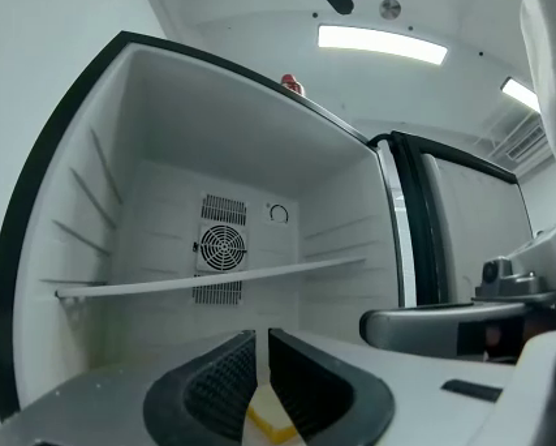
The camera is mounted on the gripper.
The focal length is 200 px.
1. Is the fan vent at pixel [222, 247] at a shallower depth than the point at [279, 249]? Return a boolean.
true
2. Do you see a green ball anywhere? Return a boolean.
false
